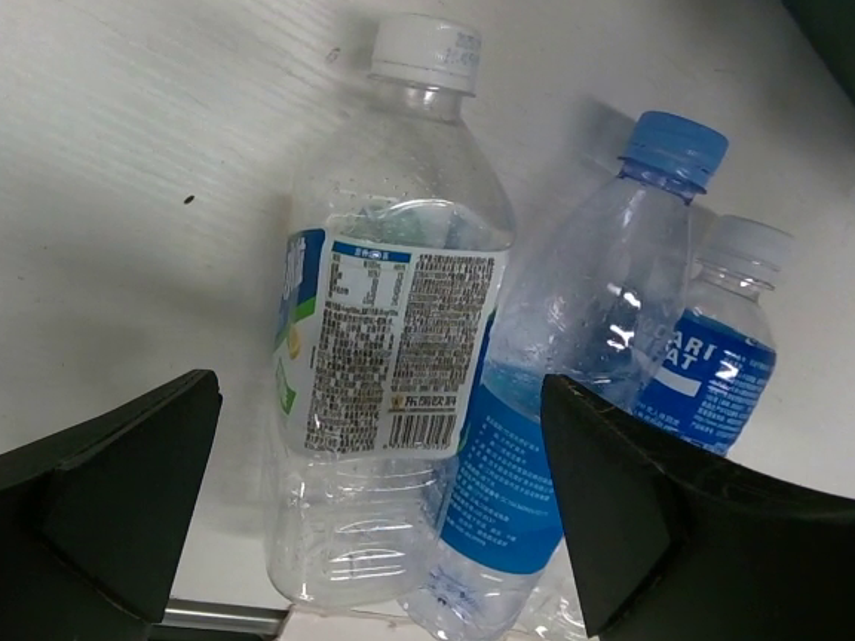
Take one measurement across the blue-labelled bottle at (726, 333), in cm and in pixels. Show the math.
Physical size ~ 4.2 cm
Endpoints: (684, 316), (776, 353)
Size in pixels = sqrt((776 - 684)**2 + (353 - 316)**2) = 99 px
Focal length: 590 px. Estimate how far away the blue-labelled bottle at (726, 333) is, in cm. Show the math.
Depth = focal length * physical size / size in pixels = 590 * 4.2 / 99 = 25.0 cm
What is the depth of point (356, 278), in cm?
15.8
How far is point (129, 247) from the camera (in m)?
0.195
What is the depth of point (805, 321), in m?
0.322
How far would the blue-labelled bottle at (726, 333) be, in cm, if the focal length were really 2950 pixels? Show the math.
Depth = focal length * physical size / size in pixels = 2950 * 4.2 / 99 = 125.2 cm
